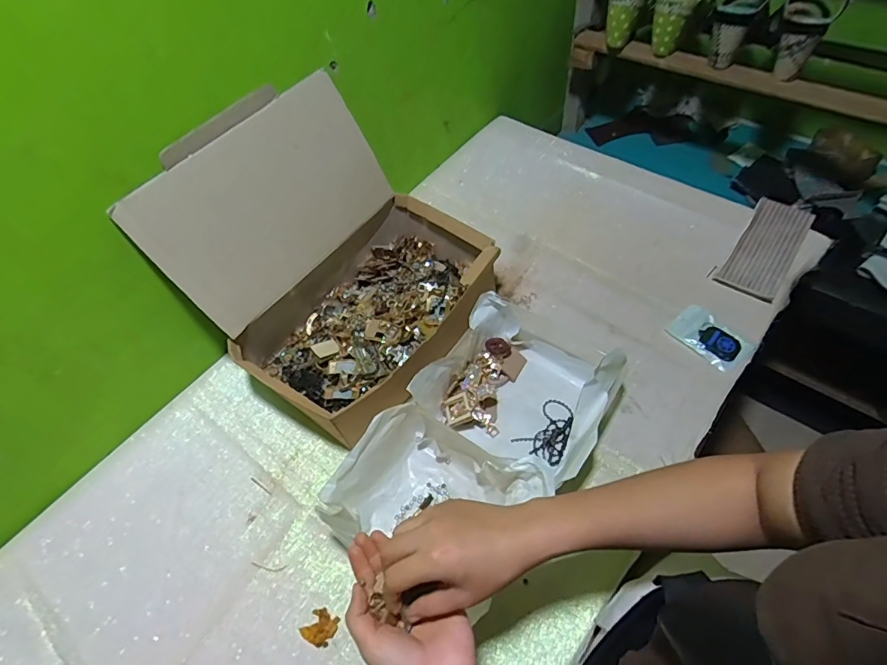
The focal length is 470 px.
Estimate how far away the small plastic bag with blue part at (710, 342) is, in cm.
65.2
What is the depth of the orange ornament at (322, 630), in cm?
50.6
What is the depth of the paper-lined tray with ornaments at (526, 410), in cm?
58.9
